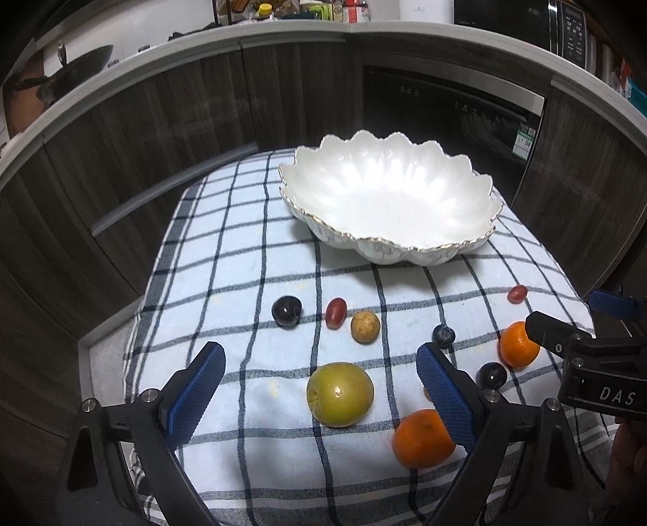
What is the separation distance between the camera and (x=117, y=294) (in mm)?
661

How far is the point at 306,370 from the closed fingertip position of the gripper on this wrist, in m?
0.080

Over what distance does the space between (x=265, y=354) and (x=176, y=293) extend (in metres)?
0.136

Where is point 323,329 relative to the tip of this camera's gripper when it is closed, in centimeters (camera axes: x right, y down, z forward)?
(0.3, 1.4, 9.2)

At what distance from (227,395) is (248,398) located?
0.019 meters

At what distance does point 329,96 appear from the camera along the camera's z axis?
68.2 centimetres

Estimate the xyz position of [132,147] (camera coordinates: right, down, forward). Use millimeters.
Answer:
(-492, -334, 445)

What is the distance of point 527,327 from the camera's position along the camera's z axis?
113mm

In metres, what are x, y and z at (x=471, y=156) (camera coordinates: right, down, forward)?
(0.405, -0.320, 0.520)

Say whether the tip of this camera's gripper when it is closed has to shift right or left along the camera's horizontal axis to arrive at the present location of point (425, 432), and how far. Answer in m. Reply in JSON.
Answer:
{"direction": "right", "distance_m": 0.068}

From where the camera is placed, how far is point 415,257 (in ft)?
0.711

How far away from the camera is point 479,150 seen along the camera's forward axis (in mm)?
489

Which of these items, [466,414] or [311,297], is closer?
[466,414]

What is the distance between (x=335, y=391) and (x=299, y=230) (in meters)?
0.214

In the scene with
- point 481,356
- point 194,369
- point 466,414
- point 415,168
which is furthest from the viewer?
point 415,168

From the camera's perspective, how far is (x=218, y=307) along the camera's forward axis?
0.789 ft

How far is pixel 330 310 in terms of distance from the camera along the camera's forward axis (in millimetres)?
220

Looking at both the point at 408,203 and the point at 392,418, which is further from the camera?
the point at 408,203

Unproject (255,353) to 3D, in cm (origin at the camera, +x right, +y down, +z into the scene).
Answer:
(-5.8, 6.8, 20.8)

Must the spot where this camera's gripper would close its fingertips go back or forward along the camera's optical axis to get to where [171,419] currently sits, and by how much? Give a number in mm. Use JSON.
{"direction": "back", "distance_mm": 73}

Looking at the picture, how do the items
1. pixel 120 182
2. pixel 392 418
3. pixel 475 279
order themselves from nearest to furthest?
pixel 392 418 < pixel 475 279 < pixel 120 182

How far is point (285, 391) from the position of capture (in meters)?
0.183

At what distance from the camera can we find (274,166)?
432 millimetres

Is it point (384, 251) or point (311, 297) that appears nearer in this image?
point (384, 251)

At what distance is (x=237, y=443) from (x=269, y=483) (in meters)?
0.041

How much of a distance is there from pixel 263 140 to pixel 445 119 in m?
0.543

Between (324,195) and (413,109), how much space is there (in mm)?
528
